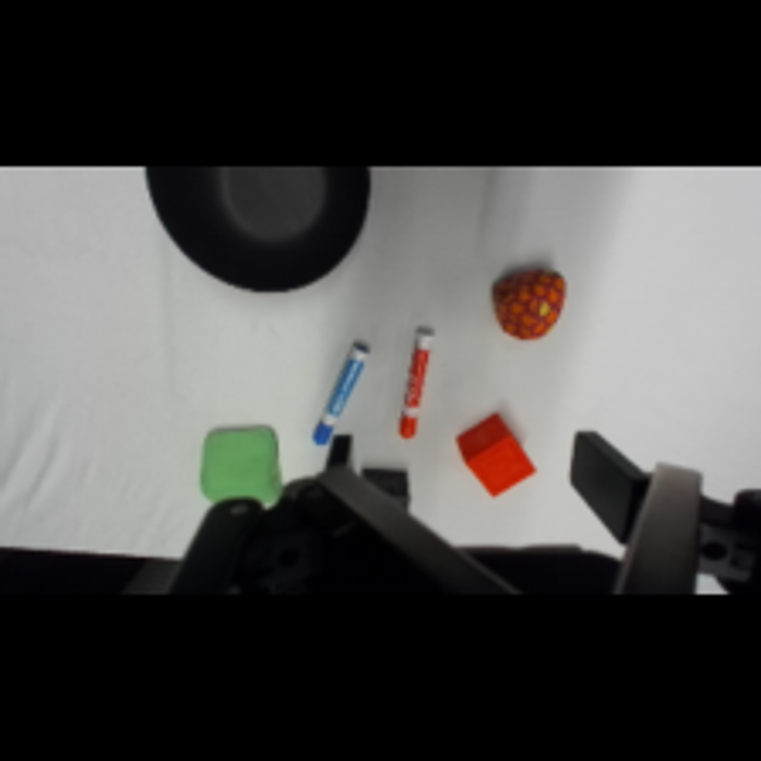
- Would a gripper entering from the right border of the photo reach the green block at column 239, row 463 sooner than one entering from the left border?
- no
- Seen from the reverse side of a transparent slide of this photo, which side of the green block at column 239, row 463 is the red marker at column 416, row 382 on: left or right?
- left
